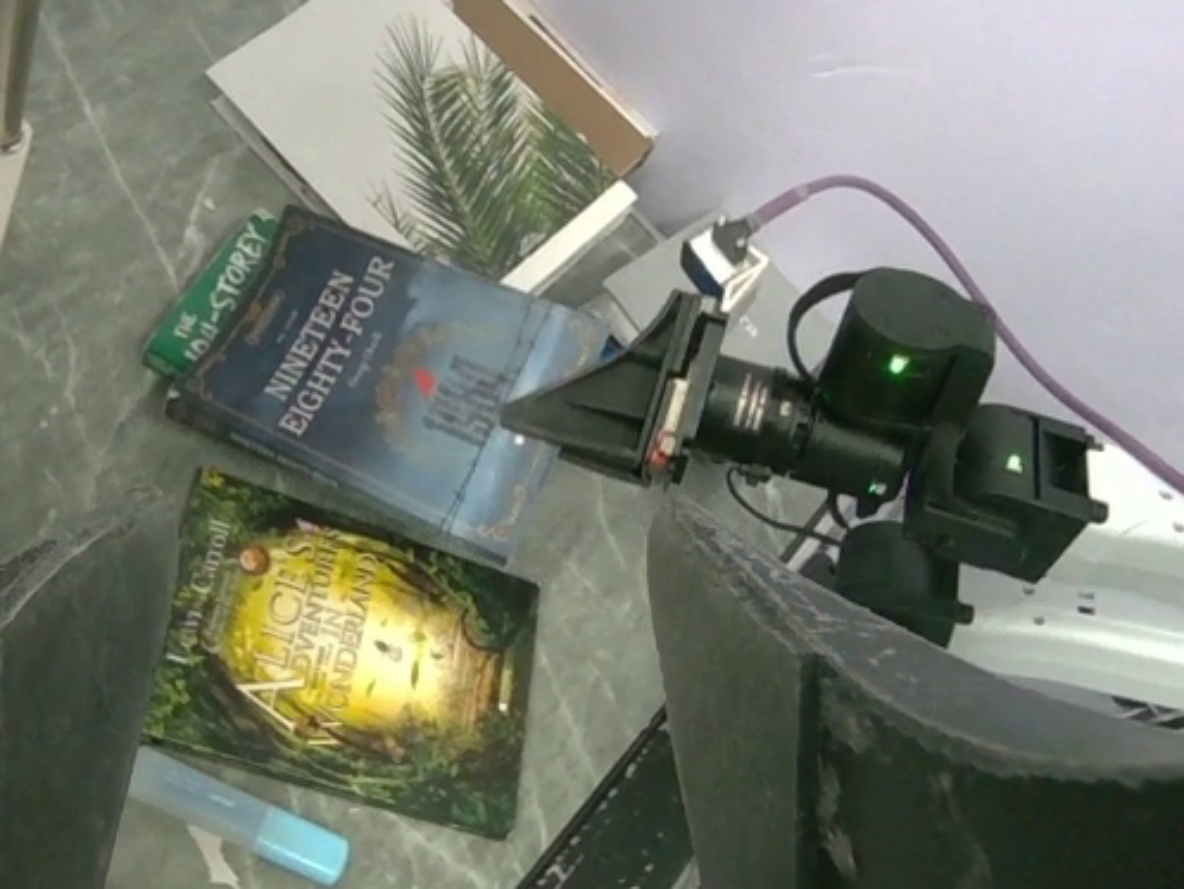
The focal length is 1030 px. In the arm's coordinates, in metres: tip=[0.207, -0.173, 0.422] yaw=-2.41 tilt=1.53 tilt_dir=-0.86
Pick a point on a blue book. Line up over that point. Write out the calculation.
Blue book: at (398, 376)
Going straight down, the gripper lands at: (330, 596)
Offset right in the image ≈ 0.115 m
Offset up in the image ≈ 0.278 m
Image right, in the arm's axes = (cos(yaw), sin(yaw)) = (cos(-2.41), sin(-2.41)) = (-0.744, -0.668)
Image up, in the arm's axes = (-sin(yaw), cos(yaw)) = (0.668, -0.744)
Move = offset right · image right + offset up · image up = 0.115 · (-0.744, -0.668) + 0.278 · (0.668, -0.744) = (0.100, -0.284) m
New position = tip + move = (0.207, -0.173) + (0.100, -0.284) = (0.307, -0.457) m
Distance to move = √(0.100² + (-0.284)²) = 0.301 m
Lined up before the move (within 0.02 m)? 0.301 ≥ 0.02, so no
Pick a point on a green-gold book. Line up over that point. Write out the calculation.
Green-gold book: at (350, 650)
Going straight down, the gripper lands at: (330, 596)
Offset right in the image ≈ 0.123 m
Offset up in the image ≈ 0.145 m, ignoring height (the point only appears below the landing spot because of the viewpoint)
Image right, in the arm's axes = (cos(yaw), sin(yaw)) = (cos(-2.41), sin(-2.41)) = (-0.744, -0.668)
Image up, in the arm's axes = (-sin(yaw), cos(yaw)) = (0.668, -0.744)
Move = offset right · image right + offset up · image up = 0.123 · (-0.744, -0.668) + 0.145 · (0.668, -0.744) = (0.005, -0.190) m
New position = tip + move = (0.207, -0.173) + (0.005, -0.190) = (0.212, -0.363) m
Distance to move = √(0.005² + (-0.190)²) = 0.190 m
Lined up before the move (within 0.02 m)? 0.190 ≥ 0.02, so no
